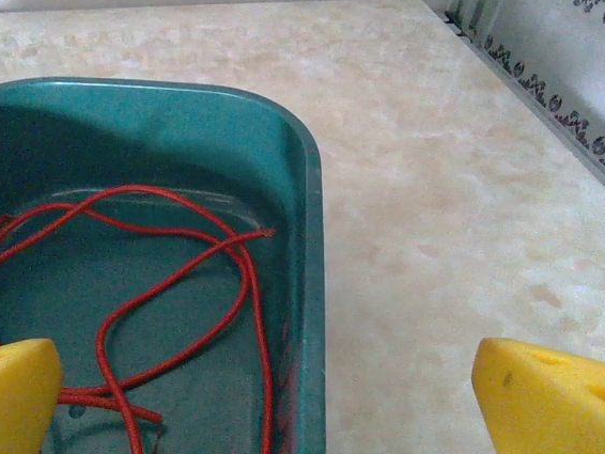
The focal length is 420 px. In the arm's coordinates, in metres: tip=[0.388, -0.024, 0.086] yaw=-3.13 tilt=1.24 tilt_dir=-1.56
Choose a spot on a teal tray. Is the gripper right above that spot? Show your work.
Teal tray: at (138, 123)
Where the gripper would land: (267, 451)
Gap right in the image ≈ -0.059 m
Gap up in the image ≈ 0.124 m
Image right, in the arm's axes = (cos(yaw), sin(yaw)) = (cos(-3.13), sin(-3.13)) = (-1.000, -0.012)
Image up, in the arm's axes = (-sin(yaw), cos(yaw)) = (0.012, -1.000)
Move = gap right × image right + gap up × image up = -0.059 × (-1.000, -0.012) + 0.124 × (0.012, -1.000) = (0.060, -0.123) m
New position = tip + move = (0.388, -0.024) + (0.060, -0.123) = (0.448, -0.147) m
Length of the move = √(0.060² + (-0.123)²) = 0.137 m
Lined up (within 0.02 m)? 0.137 ≥ 0.02, so no
